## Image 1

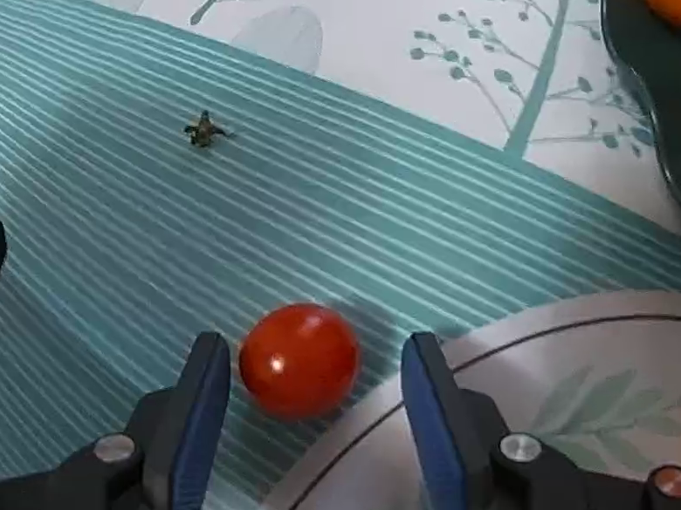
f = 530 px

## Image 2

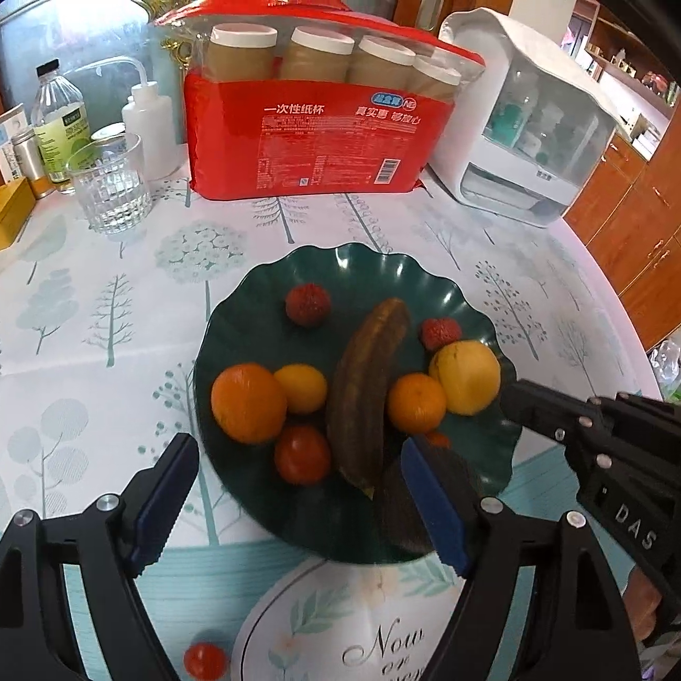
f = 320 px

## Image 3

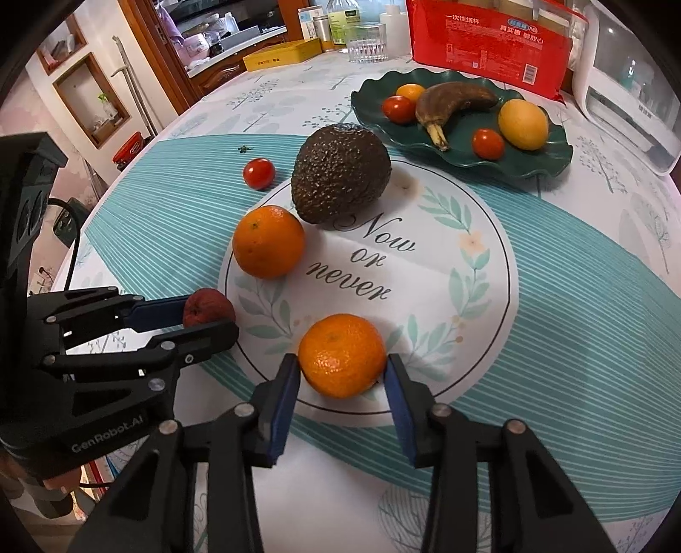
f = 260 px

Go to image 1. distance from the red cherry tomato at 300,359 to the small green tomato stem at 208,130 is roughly 3 inches
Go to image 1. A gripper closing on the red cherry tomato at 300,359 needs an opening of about 1 inch.
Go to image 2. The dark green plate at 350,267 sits 10 inches from the camera.
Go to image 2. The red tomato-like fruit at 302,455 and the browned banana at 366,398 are 2 inches apart.
